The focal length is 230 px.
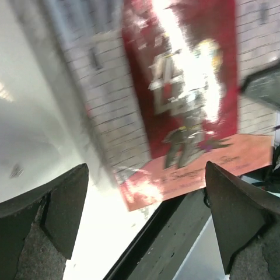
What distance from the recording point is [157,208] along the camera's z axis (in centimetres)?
28.6

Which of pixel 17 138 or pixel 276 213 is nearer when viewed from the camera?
pixel 276 213

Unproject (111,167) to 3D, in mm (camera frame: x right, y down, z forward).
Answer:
(-21, 20, 168)

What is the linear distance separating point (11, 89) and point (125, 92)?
63 millimetres

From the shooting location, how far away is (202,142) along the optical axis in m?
0.169

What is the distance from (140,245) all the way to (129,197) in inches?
4.86

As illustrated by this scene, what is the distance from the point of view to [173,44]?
0.430 ft

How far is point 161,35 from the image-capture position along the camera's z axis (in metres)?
0.128

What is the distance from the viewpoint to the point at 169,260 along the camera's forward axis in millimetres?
324

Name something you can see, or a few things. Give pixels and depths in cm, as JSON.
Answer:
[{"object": "pink cover", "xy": [186, 88], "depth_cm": 14.6}]

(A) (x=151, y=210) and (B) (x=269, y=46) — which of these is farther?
(A) (x=151, y=210)

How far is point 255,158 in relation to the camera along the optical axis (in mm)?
186

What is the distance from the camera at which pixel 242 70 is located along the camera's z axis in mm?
146

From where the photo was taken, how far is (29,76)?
13.1 centimetres

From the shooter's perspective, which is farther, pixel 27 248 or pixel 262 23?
pixel 262 23

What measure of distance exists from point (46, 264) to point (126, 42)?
113 mm

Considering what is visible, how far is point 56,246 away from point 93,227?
105mm

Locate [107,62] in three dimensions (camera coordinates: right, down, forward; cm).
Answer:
(-1.8, -4.5, 13.2)
